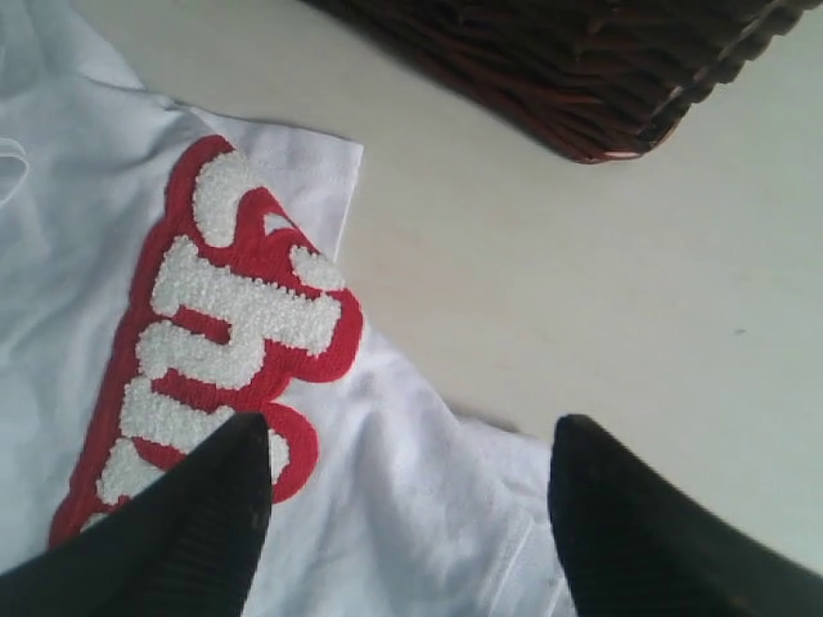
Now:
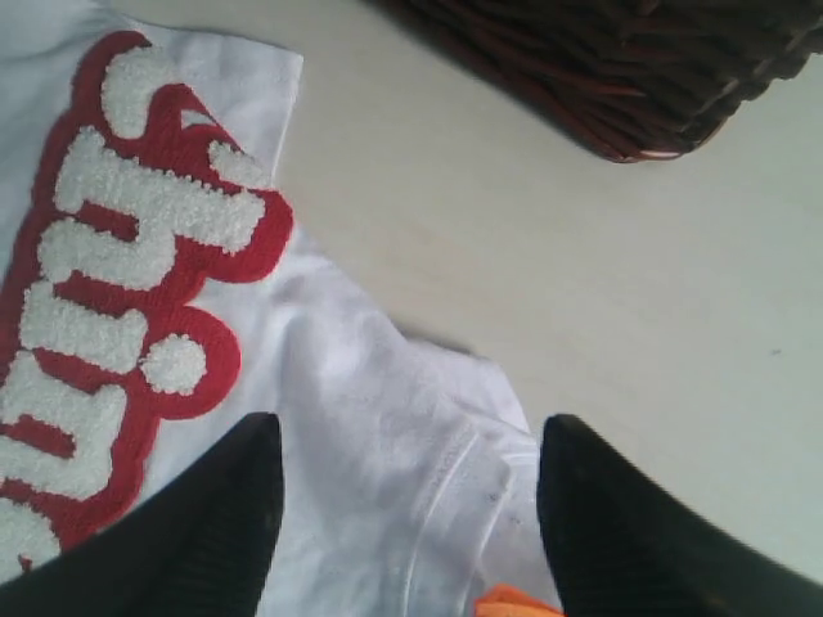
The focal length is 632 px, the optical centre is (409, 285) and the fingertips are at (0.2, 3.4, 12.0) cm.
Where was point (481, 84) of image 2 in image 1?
[460, 99]
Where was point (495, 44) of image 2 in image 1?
[468, 64]
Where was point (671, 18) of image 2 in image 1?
[616, 35]
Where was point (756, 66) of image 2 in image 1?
[696, 73]
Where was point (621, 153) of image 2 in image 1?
[587, 155]
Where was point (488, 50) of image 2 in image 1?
[462, 69]
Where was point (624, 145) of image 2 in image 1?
[589, 148]
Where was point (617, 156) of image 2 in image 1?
[584, 158]
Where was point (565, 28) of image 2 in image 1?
[526, 48]
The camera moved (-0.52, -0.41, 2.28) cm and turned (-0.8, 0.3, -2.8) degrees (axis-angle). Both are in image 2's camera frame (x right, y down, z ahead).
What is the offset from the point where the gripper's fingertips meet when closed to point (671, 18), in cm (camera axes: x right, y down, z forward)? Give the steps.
Same point in image 1: (616, 35)
Lens distortion: small
Without the rotation = (616, 35) rotated by (0.8, -0.3, 2.8) degrees = (626, 36)
Shift in x = 626 − 671 = -45 px
Pixels from centre = 626 − 409 = 217 px
Depth = (focal length × move right − pixels from centre × move ahead) ÷ shift = (632 × (-0.52) − 217 × 2.28) ÷ (-45) = (-328.64 − 494.76) ÷ (-45) = -823.4 ÷ (-45) = 18.3 cm
Right of the camera ≈ 7.5 cm
Down from the camera ≈ -7.6 cm
From the fingertips = (right, down, depth) − fingertips = (7.5, -7.6, 18.3) − (0.2, 3.4, 12.0) = (7.3, -11.0, 6.3) cm
If I closed now, would that point be between the fingertips? no
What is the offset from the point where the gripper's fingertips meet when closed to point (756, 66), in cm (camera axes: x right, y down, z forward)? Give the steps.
Same point in image 1: (696, 73)
Lens distortion: small
Without the rotation = (696, 73) rotated by (0.8, -0.3, 2.8) degrees = (704, 78)
Shift in x = 704 − 756 = -52 px
Pixels from centre = 704 − 409 = 295 px
Depth = (focal length × move right − pixels from centre × move ahead) ÷ shift = (632 × (-0.52) − 295 × 2.28) ÷ (-52) = (-328.64 − 672.6) ÷ (-52) = -1001.24 ÷ (-52) = 19.3 cm
Right of the camera ≈ 10.5 cm
Down from the camera ≈ -6.6 cm
From the fingertips = (right, down, depth) − fingertips = (10.5, -6.6, 19.3) − (0.2, 3.4, 12.0) = (10.3, -10.0, 7.3) cm
If I closed now, would that point be between the fingertips? no
